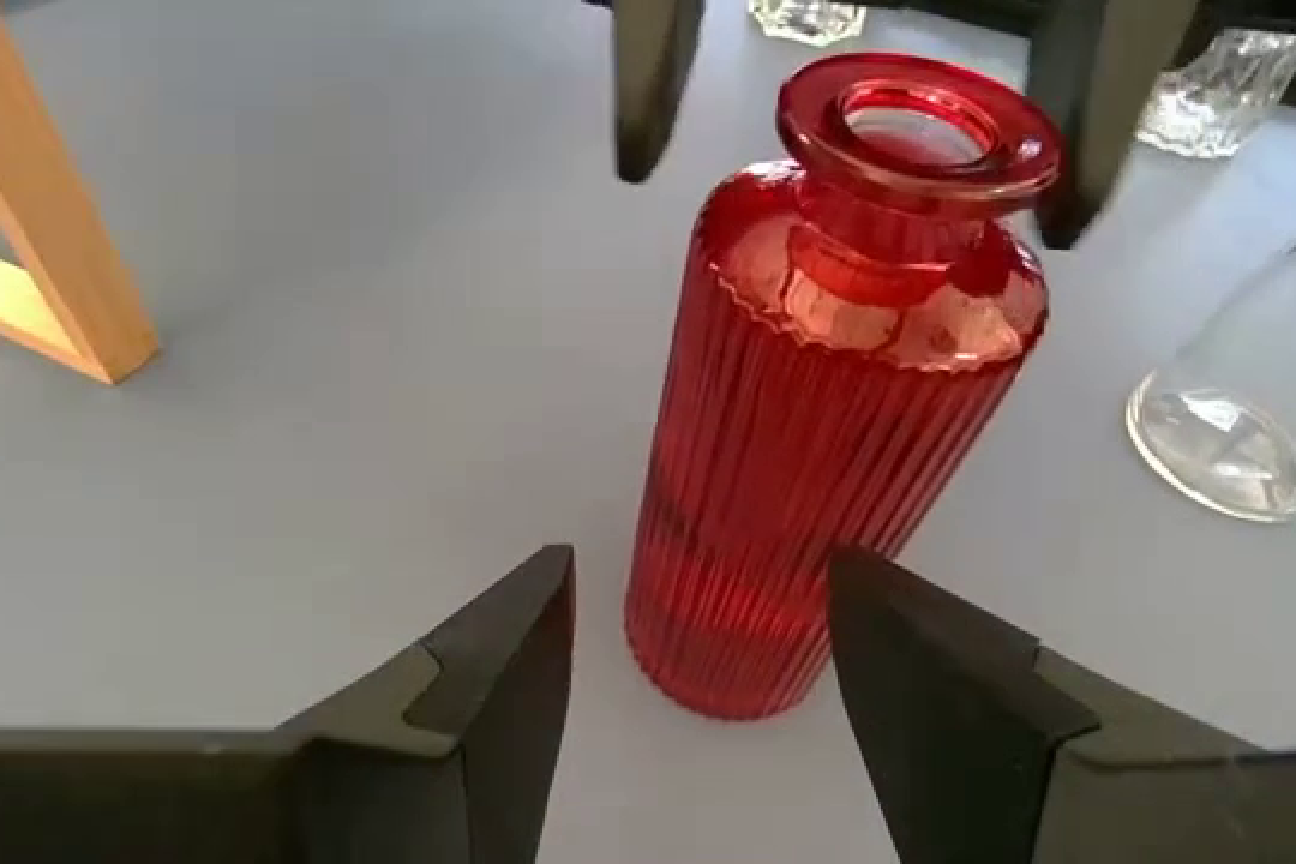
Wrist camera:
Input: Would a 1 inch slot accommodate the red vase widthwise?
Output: no
